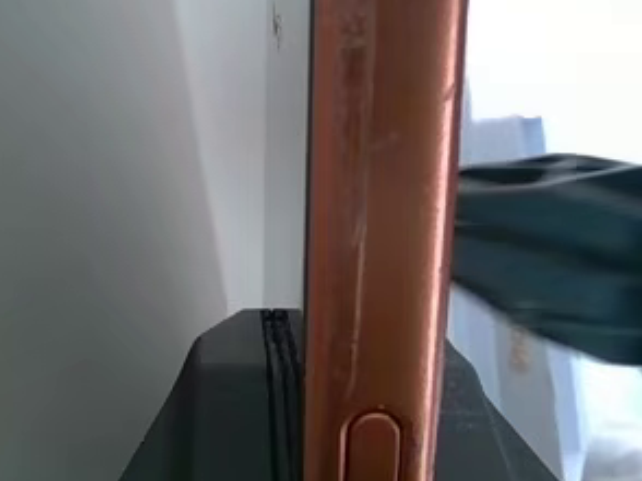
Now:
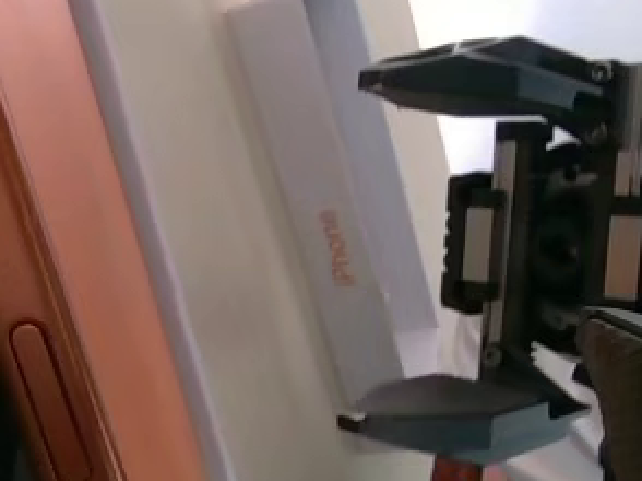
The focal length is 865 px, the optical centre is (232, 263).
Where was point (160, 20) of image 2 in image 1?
hidden
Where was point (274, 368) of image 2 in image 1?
hidden
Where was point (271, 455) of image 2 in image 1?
out of view
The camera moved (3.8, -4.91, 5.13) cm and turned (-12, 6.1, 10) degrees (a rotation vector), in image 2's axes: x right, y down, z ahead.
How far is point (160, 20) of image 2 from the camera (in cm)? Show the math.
In image 1: hidden, so can't triangulate
Depth by eye ≈ 25.4 cm
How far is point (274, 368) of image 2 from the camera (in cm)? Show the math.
In image 1: hidden, so can't triangulate
Depth by eye ≈ 29.0 cm
